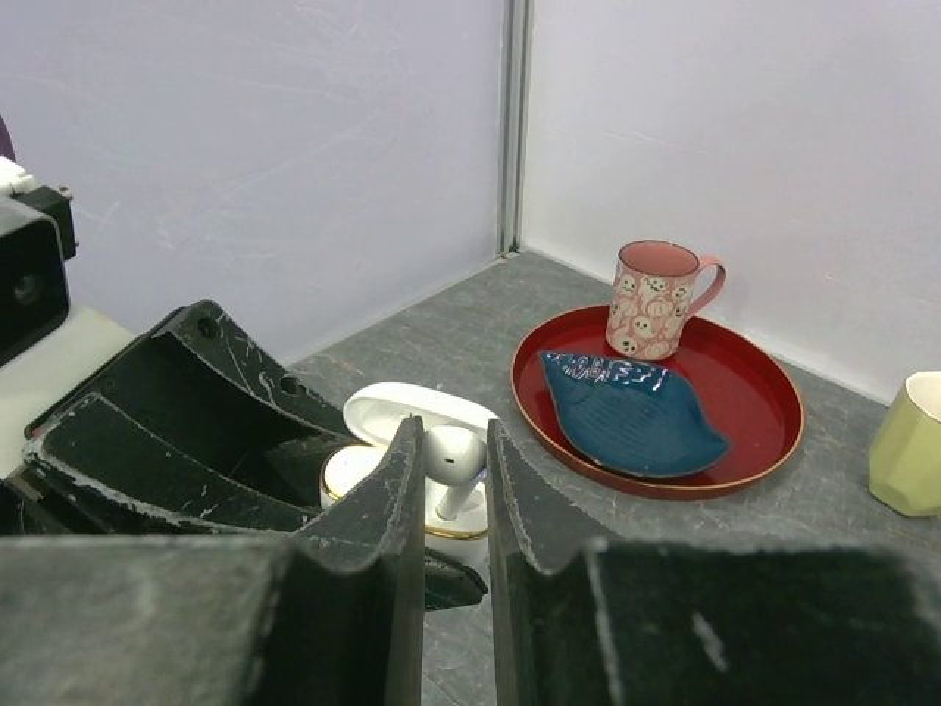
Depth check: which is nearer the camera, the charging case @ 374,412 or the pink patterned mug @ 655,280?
Should be the charging case.

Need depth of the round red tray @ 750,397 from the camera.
It's roughly 63.0 centimetres from the lens.

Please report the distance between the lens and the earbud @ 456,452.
Roughly 13.8 centimetres from the viewpoint.

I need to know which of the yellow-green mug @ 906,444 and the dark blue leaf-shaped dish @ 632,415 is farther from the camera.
I'd go with the dark blue leaf-shaped dish.

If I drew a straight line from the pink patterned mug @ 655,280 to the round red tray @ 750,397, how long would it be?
It comes to 17.2 centimetres.

